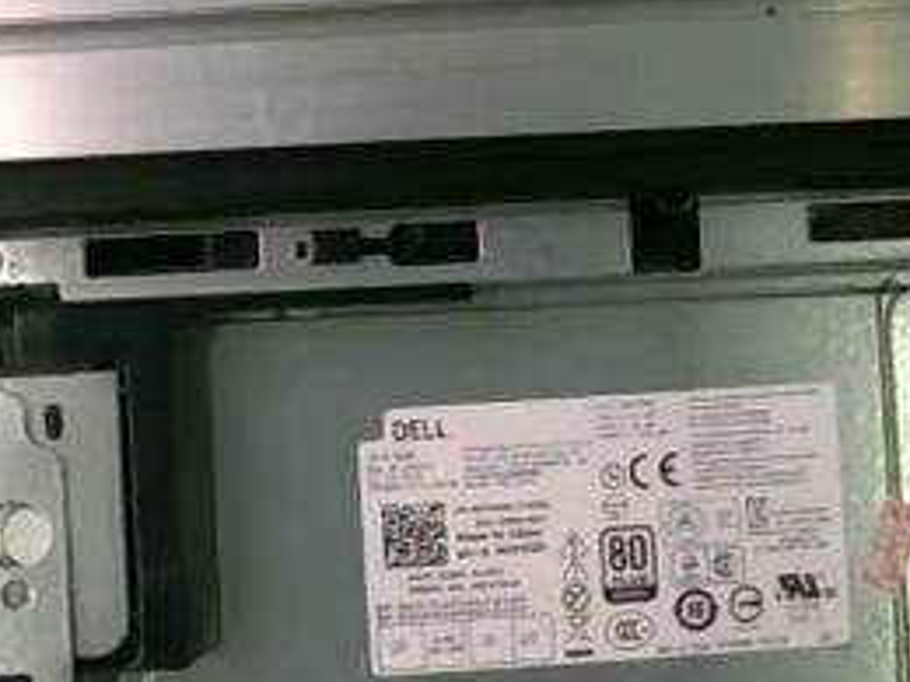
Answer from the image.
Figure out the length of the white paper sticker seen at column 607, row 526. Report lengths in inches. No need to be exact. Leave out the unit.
3
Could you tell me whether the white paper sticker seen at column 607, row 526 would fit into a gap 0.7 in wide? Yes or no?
No.
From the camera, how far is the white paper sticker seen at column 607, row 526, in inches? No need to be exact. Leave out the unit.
9
